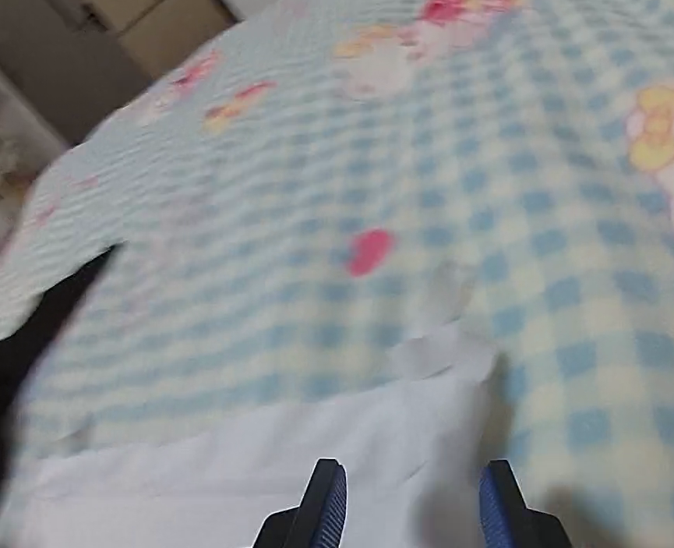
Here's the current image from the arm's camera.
Along the viewing direction, how far away is the bed located at (566, 281) in mm? Number only.
=> 184
Along the viewing direction, how far away is point (413, 22) in mm? Number only.
=> 468
Along the viewing direction, how far away is point (198, 102) in mm? Number only.
=> 753
Along the viewing direction, how far away is point (520, 76) in mm? Number only.
=> 299
Along the viewing direction, how far away is point (414, 195) in mm? Number only.
=> 279
Along the viewing direction, how far away is point (390, 410) in mm? Number only.
=> 187
Between point (351, 494) and the bed located at (566, 281), how far is it in mm? Number only.
=> 124
